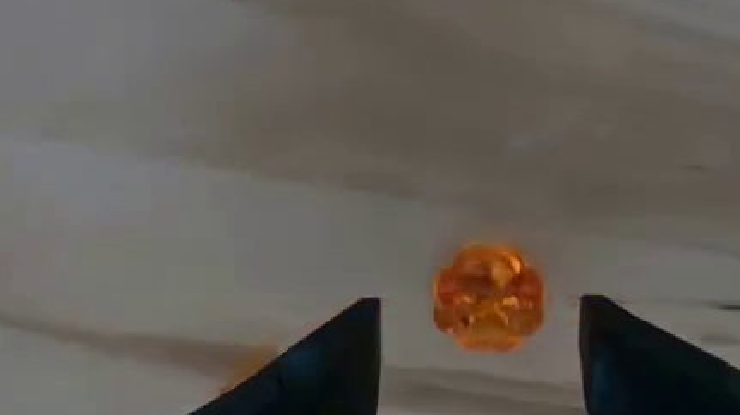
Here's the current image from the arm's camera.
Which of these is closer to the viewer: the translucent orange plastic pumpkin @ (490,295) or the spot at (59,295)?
That's the translucent orange plastic pumpkin @ (490,295).
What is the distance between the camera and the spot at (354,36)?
It's about 4.0 inches away.
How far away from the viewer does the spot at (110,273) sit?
5.1 inches.
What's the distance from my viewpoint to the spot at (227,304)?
It's 5.1 inches away.
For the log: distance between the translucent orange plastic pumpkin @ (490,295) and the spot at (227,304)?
Approximately 2.3 inches.
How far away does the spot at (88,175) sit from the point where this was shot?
I'd estimate 4.8 inches.
